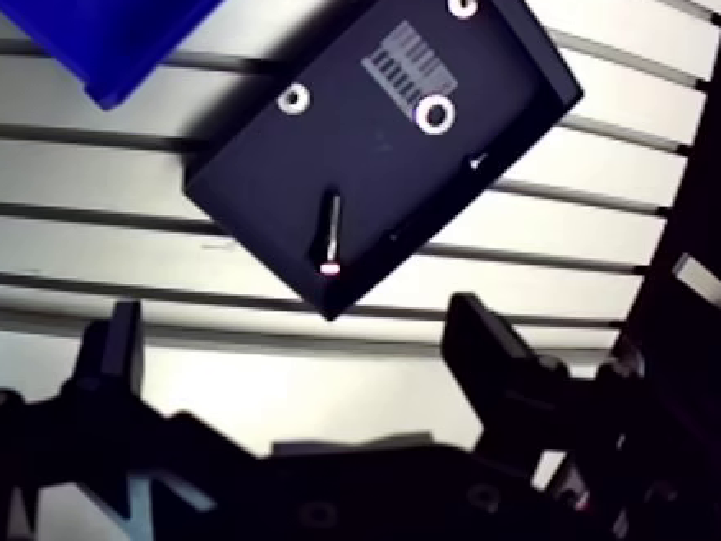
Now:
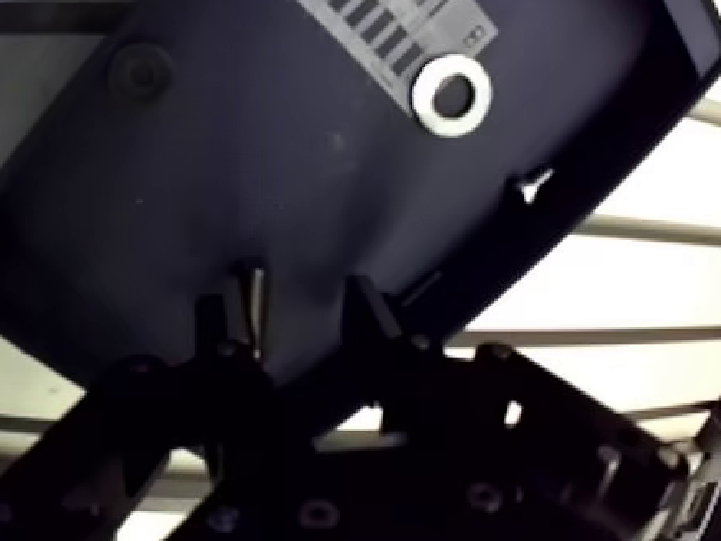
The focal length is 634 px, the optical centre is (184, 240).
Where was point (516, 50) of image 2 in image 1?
[467, 92]
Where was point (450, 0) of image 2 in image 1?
[435, 69]
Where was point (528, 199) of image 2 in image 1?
[473, 168]
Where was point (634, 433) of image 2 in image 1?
on the gripper
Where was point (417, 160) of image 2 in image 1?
[417, 145]
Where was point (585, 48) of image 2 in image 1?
[504, 92]
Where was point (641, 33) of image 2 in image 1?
[536, 84]
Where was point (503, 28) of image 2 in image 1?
[460, 82]
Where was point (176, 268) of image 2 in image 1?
[297, 196]
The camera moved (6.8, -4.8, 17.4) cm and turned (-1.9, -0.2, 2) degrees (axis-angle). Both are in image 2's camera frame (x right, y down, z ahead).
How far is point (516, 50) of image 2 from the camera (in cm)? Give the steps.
In image 1: (467, 92)
Lens distortion: too large to triangulate
Depth ≈ 15.3 cm
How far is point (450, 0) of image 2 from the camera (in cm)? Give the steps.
In image 1: (435, 69)
Lens distortion: too large to triangulate
Depth ≈ 14.8 cm
